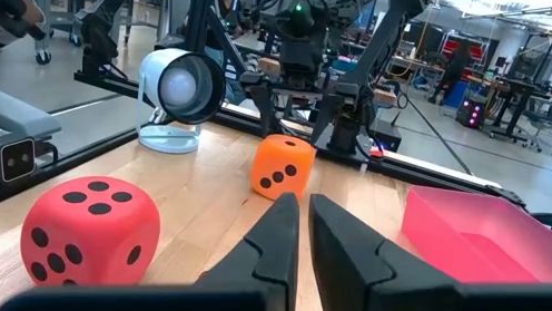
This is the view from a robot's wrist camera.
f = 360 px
**How much distance separates the camera from the surface at (426, 98)?
Options: 10.96 metres | 23.64 metres | 5.08 metres | 2.36 metres**
5.08 metres

**Which is the far one, the surface at (77, 223) or the surface at (530, 44)?
Options: the surface at (77, 223) | the surface at (530, 44)**
the surface at (530, 44)

**farther from camera: the surface at (469, 97) or the surface at (470, 188)?
Options: the surface at (470, 188) | the surface at (469, 97)**
the surface at (469, 97)

**Please tell me the depth of the surface at (508, 57) as seen from the camera.
Options: 10.71 metres | 7.11 metres | 4.72 metres**
4.72 metres

**Compute the norm of the vector from the surface at (530, 44) to the surface at (470, 188).
Options: 5.07 metres | 1.41 metres | 2.67 metres | 9.62 metres**
5.07 metres

**How far is it from the surface at (469, 97) over to the surface at (515, 59)?
Options: 0.74 metres | 1.06 metres**
0.74 metres

**Any idea how far the surface at (508, 57) is from the surface at (426, 98)?
Options: 0.63 metres | 1.11 metres | 3.42 metres | 1.95 metres**
1.11 metres

**How much distance separates the camera from the surface at (515, 59)?
Options: 2.23 metres | 0.51 metres | 1.06 metres | 4.68 metres**
4.68 metres

